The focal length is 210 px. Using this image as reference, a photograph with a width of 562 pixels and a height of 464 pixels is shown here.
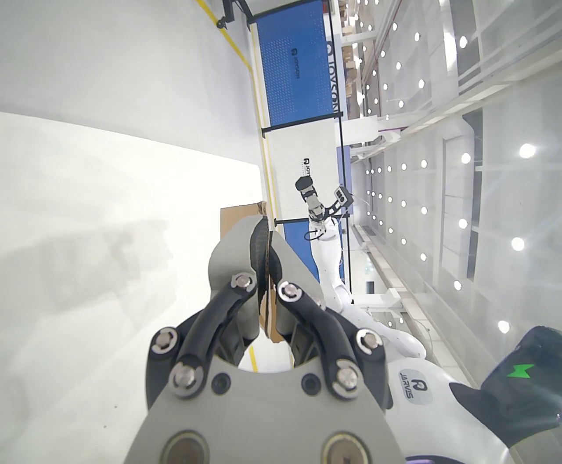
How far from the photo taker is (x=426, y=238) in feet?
16.53

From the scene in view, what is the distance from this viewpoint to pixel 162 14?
120.6cm

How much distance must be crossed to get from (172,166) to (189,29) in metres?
1.87

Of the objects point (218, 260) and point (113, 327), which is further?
point (113, 327)

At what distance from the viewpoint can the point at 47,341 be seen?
0.595 ft

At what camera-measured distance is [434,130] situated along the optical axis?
15.067 ft

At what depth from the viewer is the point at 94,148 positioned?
241 millimetres

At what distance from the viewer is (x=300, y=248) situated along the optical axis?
3.38 metres

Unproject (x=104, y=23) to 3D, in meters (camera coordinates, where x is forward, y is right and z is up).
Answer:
(0.839, -0.743, 0.963)

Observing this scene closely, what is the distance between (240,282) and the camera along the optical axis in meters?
0.09

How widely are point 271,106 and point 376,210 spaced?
552.3cm

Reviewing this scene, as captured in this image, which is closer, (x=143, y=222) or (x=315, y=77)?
(x=143, y=222)

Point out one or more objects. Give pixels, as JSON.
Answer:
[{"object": "high ceiling", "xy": [505, 198]}]

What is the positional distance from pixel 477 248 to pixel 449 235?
2.250 feet

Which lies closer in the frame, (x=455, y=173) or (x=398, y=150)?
(x=455, y=173)

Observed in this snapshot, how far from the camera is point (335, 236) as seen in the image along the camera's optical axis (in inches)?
32.07

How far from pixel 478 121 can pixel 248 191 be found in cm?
520.6

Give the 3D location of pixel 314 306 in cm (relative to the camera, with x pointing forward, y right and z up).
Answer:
(8.3, 1.8, -2.8)
